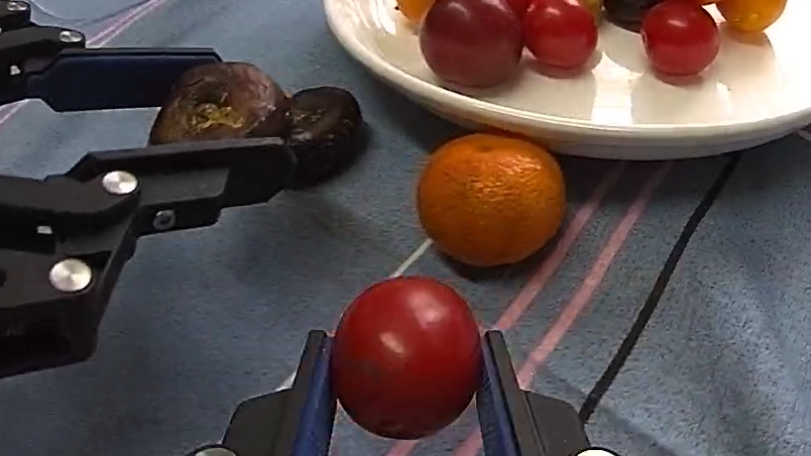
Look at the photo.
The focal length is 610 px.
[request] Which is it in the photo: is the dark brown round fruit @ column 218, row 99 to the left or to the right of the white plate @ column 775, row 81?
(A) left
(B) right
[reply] A
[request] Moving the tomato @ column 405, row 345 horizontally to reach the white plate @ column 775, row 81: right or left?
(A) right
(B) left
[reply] A
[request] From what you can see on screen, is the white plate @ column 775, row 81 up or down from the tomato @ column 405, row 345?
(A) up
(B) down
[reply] A
